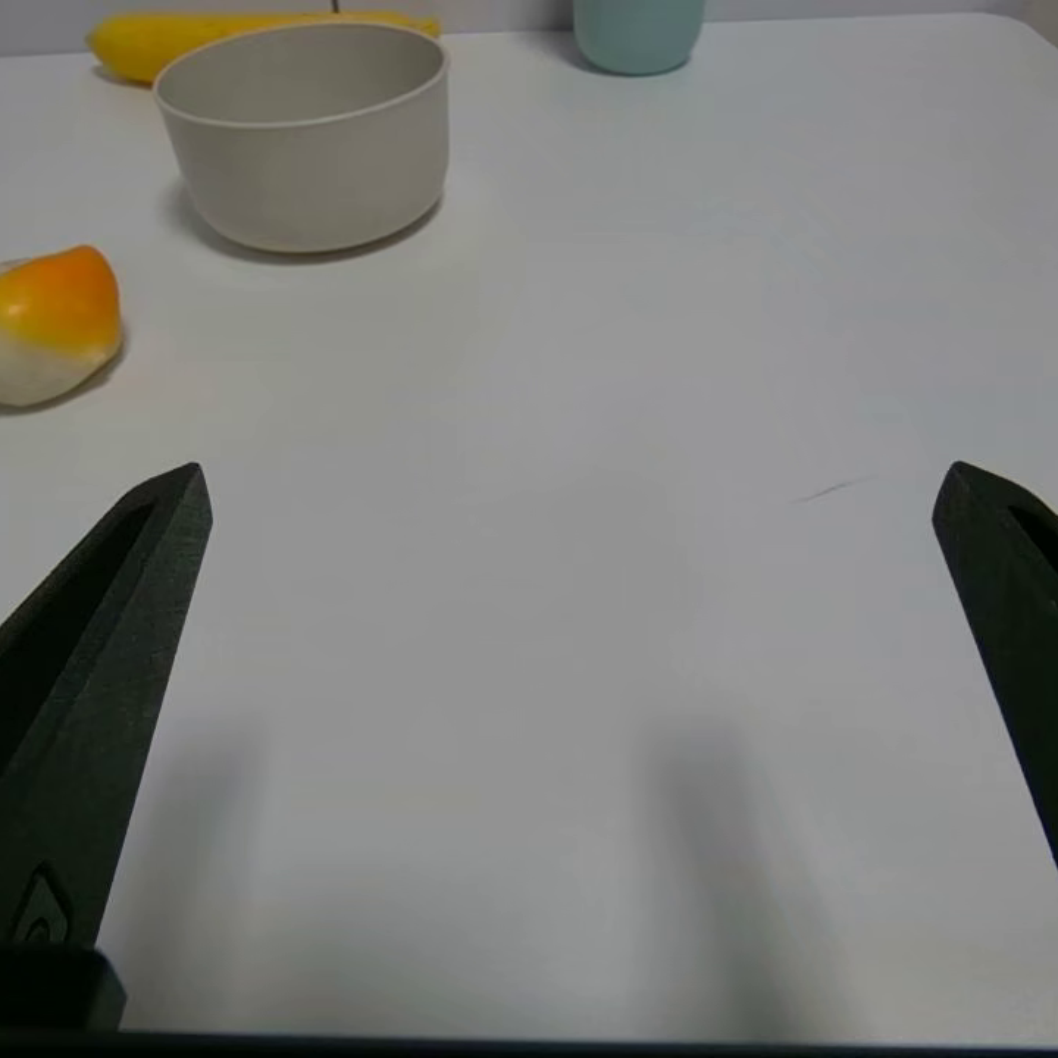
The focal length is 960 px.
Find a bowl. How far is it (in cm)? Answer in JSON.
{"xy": [319, 178], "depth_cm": 35.8}
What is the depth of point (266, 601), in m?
0.250
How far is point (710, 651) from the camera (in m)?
0.233
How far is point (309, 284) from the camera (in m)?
0.377
